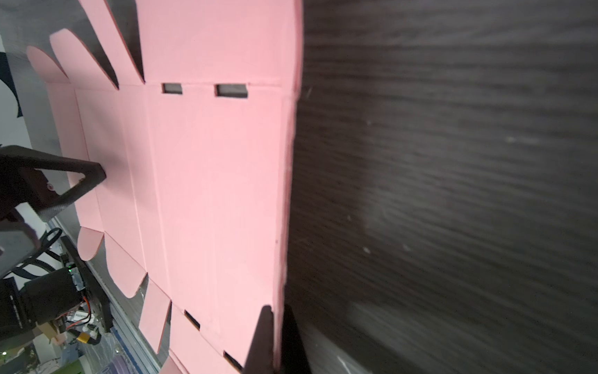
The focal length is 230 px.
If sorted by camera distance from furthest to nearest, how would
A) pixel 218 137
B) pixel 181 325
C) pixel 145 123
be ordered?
pixel 181 325
pixel 145 123
pixel 218 137

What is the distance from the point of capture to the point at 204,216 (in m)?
0.112

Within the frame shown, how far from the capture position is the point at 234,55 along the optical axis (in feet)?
0.249

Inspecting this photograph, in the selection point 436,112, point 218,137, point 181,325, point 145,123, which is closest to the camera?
point 436,112

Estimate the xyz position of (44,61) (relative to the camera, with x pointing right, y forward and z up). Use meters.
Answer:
(-0.226, 0.183, 0.105)

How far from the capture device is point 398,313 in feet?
0.255

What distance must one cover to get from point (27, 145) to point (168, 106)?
639 millimetres

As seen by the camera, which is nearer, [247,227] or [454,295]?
[454,295]

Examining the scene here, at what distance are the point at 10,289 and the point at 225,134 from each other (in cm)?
42.9

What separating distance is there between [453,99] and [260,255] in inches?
3.22

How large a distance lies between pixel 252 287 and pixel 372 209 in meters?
0.066

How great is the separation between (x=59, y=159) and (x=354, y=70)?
24.1cm

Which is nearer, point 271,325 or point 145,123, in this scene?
point 271,325

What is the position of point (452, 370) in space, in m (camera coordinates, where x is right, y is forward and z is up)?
(0.044, 0.073, -0.049)

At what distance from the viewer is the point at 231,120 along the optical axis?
0.278 feet

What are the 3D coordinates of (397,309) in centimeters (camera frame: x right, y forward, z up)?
(3.0, 7.8, -3.6)

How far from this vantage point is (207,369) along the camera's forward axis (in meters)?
0.151

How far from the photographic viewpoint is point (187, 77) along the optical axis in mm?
93

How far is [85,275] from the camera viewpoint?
1.057 ft

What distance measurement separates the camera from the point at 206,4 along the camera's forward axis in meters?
0.077

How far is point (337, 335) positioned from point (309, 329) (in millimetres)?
13

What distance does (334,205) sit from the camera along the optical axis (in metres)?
0.080
